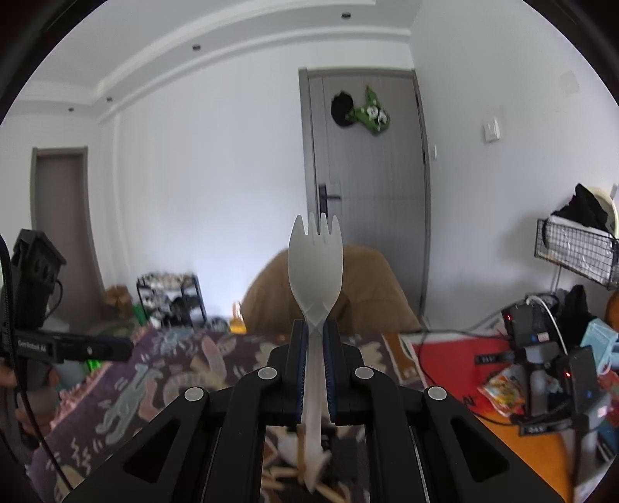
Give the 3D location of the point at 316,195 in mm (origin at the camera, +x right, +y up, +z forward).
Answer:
(19, 488, 1600)

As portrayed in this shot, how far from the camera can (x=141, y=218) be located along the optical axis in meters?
1.807

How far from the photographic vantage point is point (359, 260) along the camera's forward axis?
676mm

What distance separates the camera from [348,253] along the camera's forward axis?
2.318 ft

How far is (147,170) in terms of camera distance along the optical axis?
65.47 inches

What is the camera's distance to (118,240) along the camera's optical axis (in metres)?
1.916

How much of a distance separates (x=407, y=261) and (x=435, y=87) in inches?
49.19

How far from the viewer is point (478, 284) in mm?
906

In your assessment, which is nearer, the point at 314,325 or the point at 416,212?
the point at 314,325

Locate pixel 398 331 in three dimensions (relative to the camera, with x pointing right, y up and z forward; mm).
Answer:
(210, -160, 549)

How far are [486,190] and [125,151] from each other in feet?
9.433

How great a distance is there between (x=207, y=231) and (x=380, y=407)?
1949mm

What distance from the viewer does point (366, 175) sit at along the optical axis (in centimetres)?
152.1

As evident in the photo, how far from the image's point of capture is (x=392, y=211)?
5.160 ft

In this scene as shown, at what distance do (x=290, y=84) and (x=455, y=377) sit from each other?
1.890m

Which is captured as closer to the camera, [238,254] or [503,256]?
[503,256]

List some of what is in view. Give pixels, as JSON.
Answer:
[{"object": "white plastic spork", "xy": [315, 267]}]

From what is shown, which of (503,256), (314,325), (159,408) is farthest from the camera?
(503,256)
